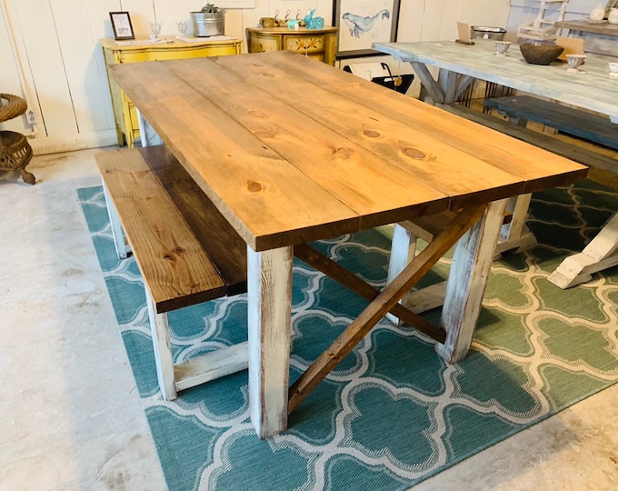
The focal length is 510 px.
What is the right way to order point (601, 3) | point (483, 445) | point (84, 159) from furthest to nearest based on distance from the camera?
point (601, 3) > point (84, 159) > point (483, 445)

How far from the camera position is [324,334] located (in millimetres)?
1811

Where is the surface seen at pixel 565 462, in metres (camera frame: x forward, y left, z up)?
(1.37, -0.69, -0.59)

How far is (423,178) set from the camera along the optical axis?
3.84 feet

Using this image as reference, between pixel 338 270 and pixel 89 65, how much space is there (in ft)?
8.69

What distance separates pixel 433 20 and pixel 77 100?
3.02m

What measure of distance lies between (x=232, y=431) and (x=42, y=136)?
2.71 meters

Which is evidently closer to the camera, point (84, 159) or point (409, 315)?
point (409, 315)

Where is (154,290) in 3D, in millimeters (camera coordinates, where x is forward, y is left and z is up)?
(1248, 379, -111)

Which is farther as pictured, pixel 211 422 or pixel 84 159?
pixel 84 159

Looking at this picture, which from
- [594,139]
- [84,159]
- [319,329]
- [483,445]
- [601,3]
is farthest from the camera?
[601,3]

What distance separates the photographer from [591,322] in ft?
6.29

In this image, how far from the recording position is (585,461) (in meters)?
1.38

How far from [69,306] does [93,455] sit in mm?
721

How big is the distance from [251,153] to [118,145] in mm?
2533

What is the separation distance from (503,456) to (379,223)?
806 millimetres

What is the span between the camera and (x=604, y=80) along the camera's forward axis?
7.62ft

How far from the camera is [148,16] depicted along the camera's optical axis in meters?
3.30

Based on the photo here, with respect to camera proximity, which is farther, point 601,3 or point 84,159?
point 601,3

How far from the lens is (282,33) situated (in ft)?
11.2

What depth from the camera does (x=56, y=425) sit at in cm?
143

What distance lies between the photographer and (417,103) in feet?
5.73

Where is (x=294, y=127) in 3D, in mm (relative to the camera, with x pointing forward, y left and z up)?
(1471, 43, 341)
